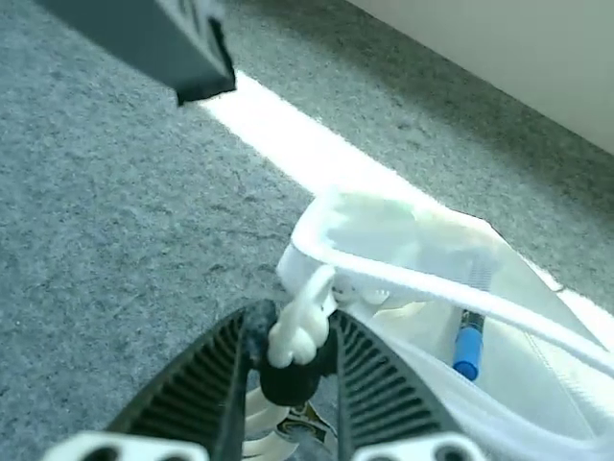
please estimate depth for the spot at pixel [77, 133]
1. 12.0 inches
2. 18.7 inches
1

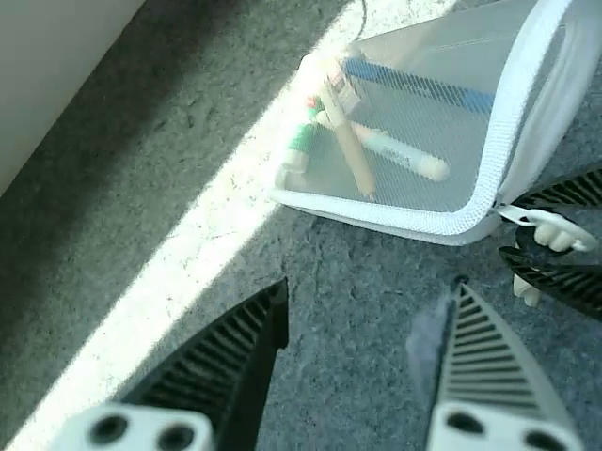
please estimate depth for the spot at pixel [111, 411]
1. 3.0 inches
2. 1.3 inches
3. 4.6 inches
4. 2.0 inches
1

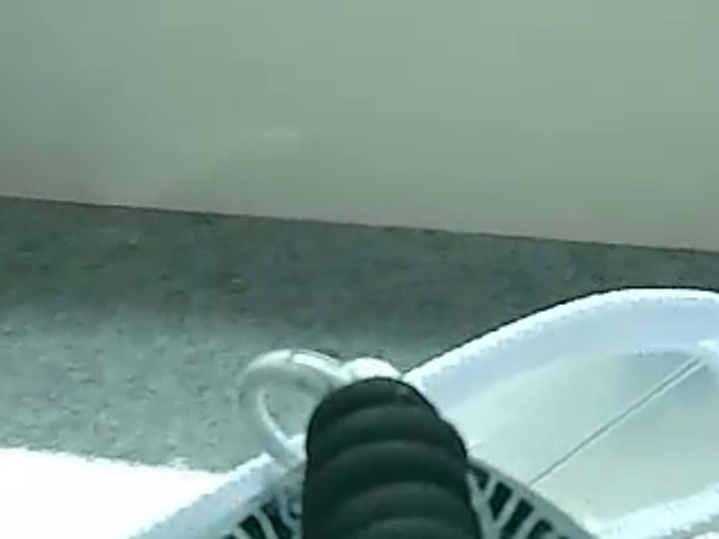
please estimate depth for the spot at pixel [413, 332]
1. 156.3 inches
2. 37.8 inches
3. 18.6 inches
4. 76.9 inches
3

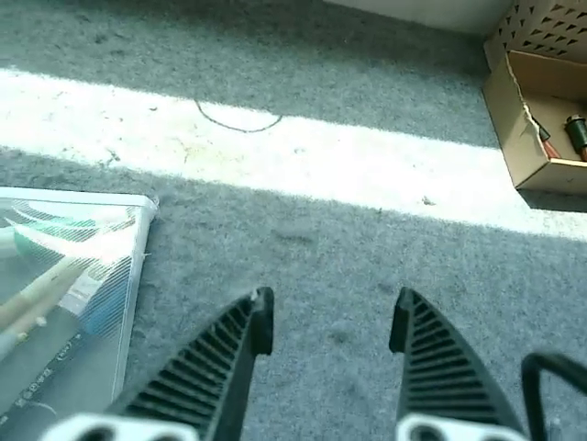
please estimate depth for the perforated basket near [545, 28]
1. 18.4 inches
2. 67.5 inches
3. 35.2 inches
1

